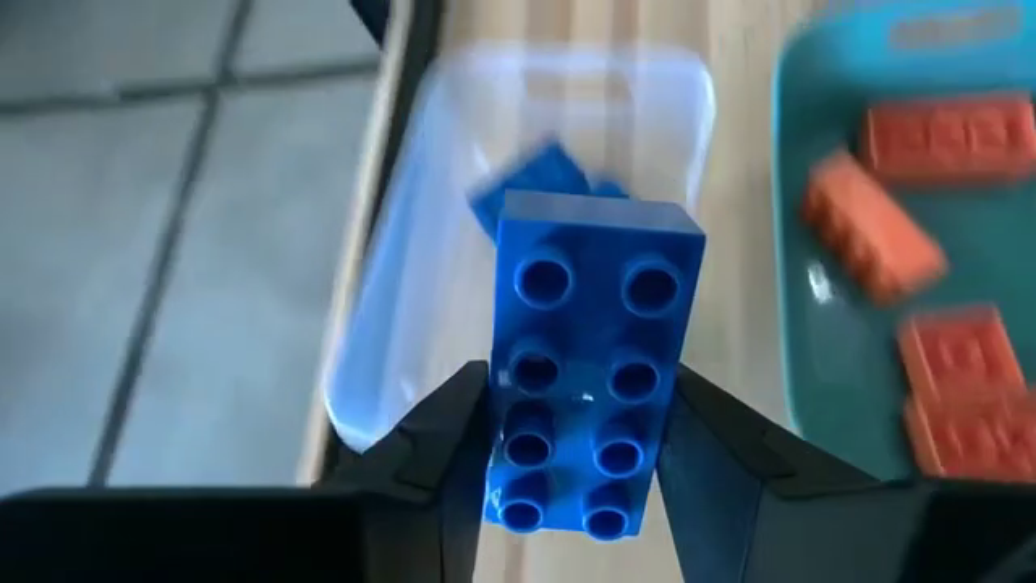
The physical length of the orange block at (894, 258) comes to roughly 6.5 centimeters.
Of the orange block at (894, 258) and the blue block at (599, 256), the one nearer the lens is the blue block.
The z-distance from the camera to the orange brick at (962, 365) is 21.2 centimeters.
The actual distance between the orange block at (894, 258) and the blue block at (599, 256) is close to 20.5 centimeters.
